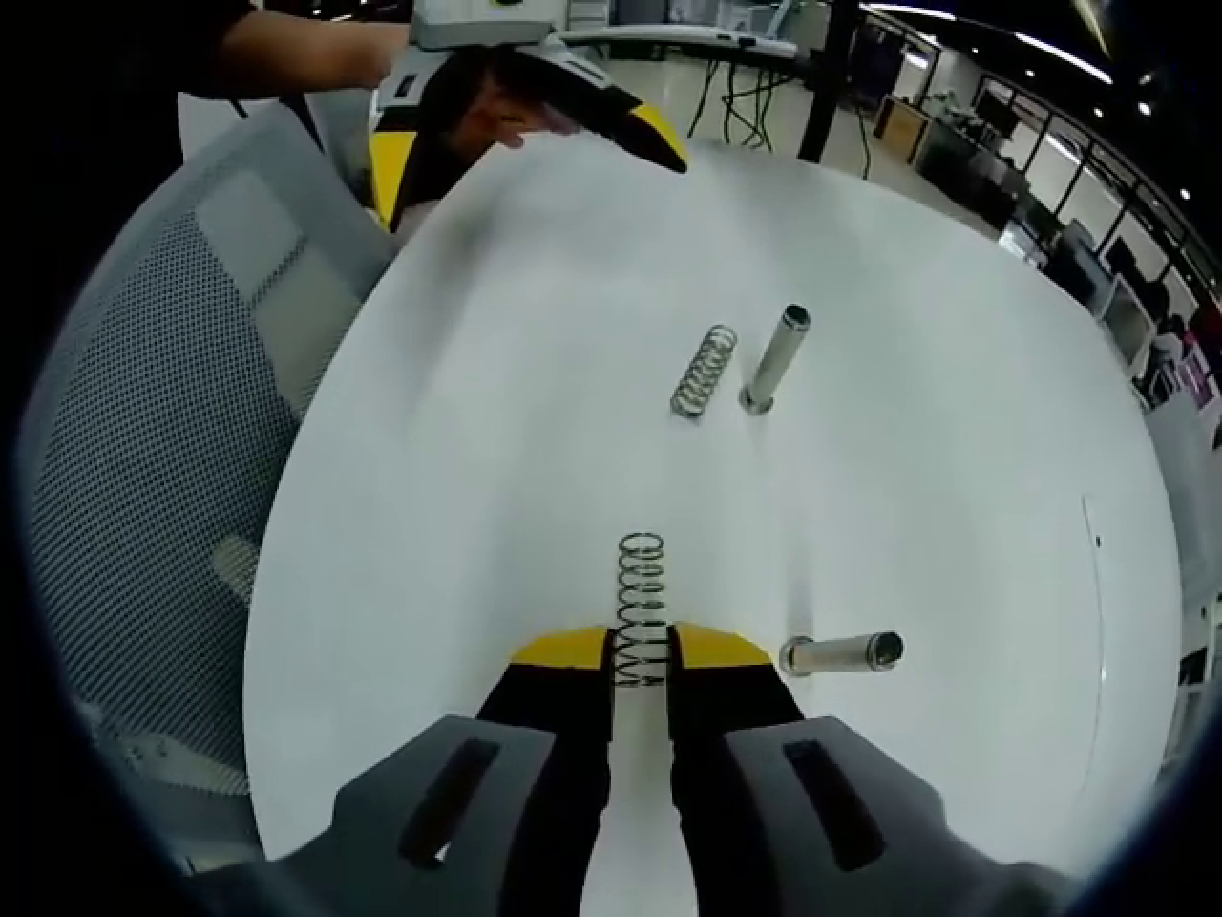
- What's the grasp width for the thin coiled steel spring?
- 1.8 cm
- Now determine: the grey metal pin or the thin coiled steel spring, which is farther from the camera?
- The thin coiled steel spring
